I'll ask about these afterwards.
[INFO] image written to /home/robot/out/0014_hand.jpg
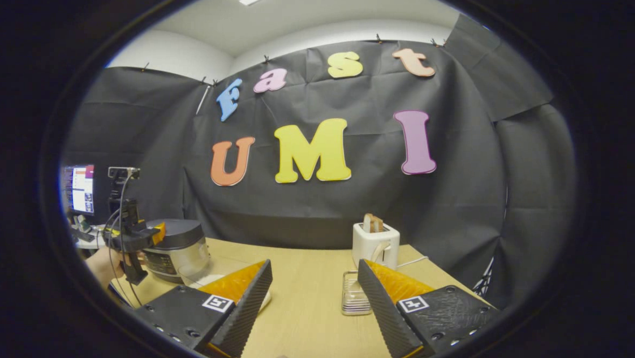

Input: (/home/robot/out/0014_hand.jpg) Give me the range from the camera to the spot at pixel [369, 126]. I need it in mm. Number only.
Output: 699
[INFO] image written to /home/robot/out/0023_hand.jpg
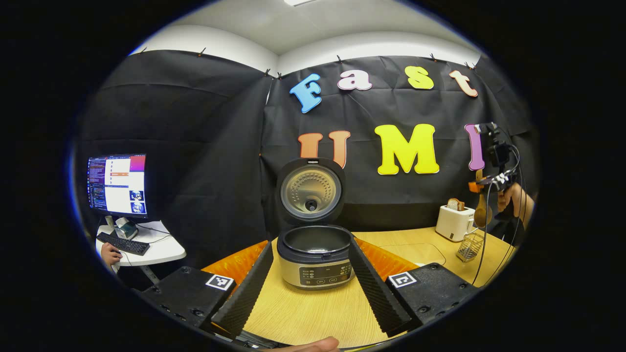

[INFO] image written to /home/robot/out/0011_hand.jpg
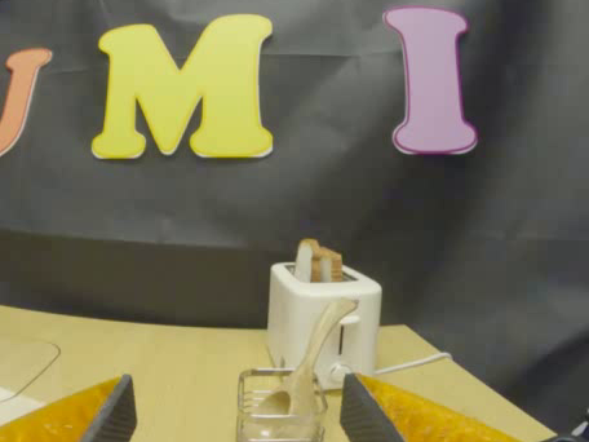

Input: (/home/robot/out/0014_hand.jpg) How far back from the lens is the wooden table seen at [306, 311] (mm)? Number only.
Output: 296
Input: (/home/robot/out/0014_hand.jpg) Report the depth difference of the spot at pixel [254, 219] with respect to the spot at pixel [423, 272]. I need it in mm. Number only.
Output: 397
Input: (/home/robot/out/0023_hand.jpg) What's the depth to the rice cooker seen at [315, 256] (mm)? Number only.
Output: 291
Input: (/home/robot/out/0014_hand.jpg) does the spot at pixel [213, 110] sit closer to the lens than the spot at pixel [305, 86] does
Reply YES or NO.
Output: NO
